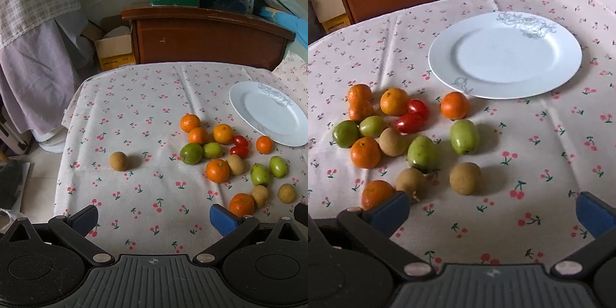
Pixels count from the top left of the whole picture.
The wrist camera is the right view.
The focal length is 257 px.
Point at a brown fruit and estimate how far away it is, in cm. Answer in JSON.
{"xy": [465, 177], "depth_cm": 20.1}
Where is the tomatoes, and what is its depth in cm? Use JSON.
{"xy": [412, 117], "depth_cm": 25.7}
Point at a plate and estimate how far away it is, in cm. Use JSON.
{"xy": [505, 57], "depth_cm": 32.6}
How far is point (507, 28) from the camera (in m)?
0.370
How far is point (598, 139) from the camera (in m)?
0.238
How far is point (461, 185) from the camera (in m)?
0.201
